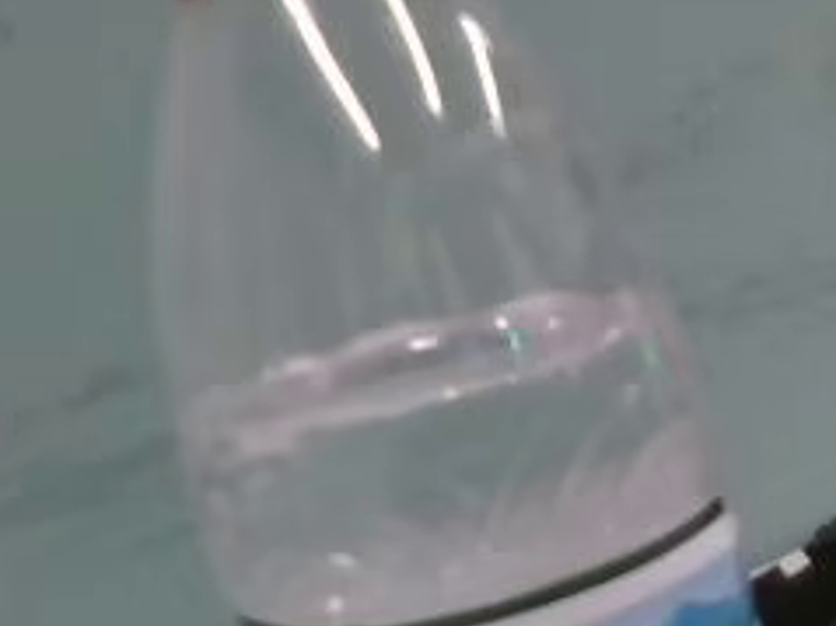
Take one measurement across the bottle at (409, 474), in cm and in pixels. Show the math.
Real span ≈ 6.0 cm
Edge pixels: (208, 538), (692, 386)
Span in pixels = sqrt((692 - 208)^2 + (538 - 386)^2) = 507 px
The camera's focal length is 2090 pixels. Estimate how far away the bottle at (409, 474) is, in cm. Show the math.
Depth = focal length * real span / span in pixels = 2090 * 6.0 / 507 = 24.7 cm
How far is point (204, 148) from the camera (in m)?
0.25
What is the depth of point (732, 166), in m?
0.63
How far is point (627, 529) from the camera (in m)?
0.24
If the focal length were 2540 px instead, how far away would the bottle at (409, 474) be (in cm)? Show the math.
Depth = focal length * real span / span in pixels = 2540 * 6.0 / 507 = 30.1 cm
